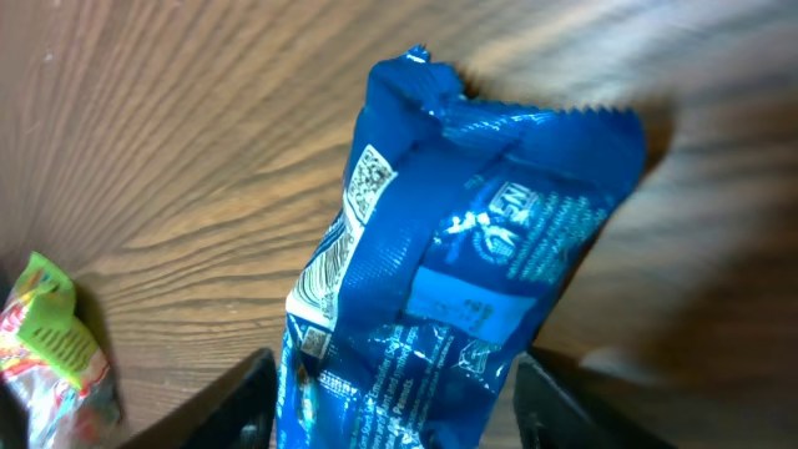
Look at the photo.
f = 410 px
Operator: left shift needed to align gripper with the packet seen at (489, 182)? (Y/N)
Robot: N
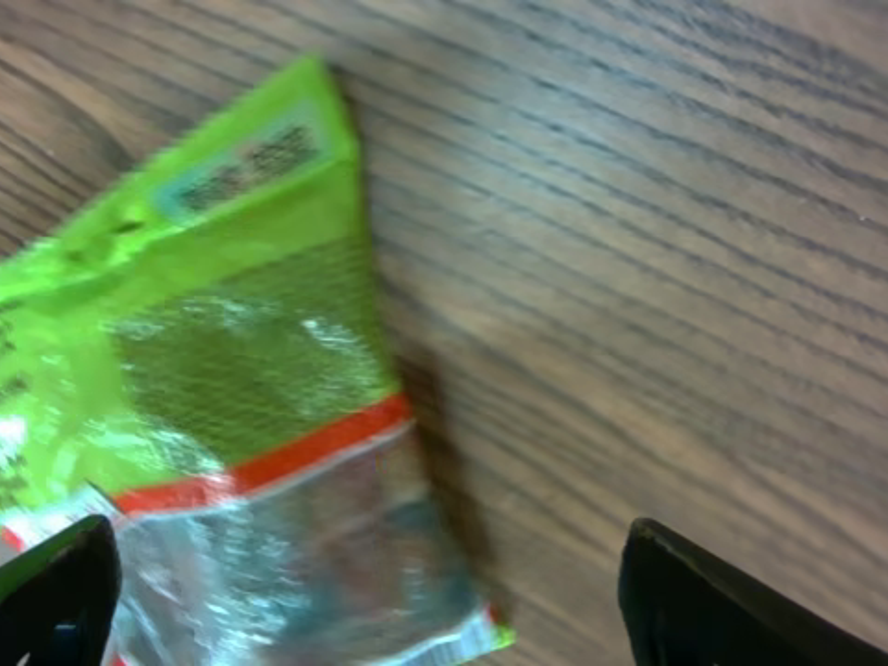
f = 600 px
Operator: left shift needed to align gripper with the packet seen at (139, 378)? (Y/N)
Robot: Y
